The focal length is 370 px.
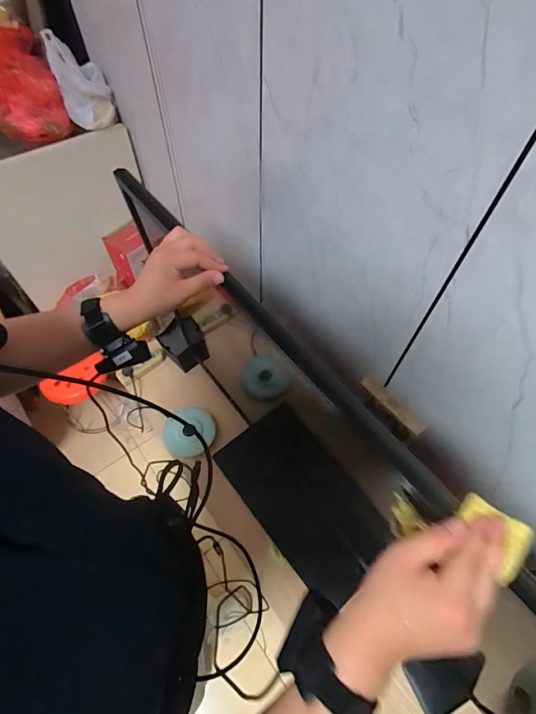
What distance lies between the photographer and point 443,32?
0.362 metres

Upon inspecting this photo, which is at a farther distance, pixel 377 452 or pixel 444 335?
pixel 377 452

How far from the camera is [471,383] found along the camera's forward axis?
0.543 metres

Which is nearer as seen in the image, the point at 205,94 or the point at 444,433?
the point at 444,433

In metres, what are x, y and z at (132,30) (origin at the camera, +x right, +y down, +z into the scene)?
(-0.353, -0.853, 0.954)

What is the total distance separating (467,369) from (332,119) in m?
0.421

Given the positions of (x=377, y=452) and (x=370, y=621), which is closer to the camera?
(x=370, y=621)

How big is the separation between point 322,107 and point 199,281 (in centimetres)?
32.9

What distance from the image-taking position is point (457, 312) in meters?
0.496

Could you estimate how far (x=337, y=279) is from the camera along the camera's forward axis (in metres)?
0.689

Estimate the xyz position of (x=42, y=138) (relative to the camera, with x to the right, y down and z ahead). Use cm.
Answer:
(-71.5, -69.5, 116.0)

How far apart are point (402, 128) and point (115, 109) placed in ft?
3.856

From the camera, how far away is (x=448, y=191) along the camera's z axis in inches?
16.36

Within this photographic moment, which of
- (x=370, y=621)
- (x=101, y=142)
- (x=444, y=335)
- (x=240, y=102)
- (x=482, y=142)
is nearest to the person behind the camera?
(x=370, y=621)

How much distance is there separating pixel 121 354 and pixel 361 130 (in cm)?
44.7

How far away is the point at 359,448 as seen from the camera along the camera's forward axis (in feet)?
3.338

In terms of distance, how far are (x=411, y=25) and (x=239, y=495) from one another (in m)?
1.006

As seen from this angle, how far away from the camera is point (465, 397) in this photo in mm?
572

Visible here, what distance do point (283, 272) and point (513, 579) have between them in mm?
663

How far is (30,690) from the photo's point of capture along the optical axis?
11.57 inches

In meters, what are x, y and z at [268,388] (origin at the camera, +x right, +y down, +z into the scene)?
(0.001, 0.102, 1.180)

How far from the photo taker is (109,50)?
1.058 m

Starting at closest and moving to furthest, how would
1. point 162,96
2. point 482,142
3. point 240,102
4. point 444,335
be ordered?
1. point 482,142
2. point 444,335
3. point 240,102
4. point 162,96
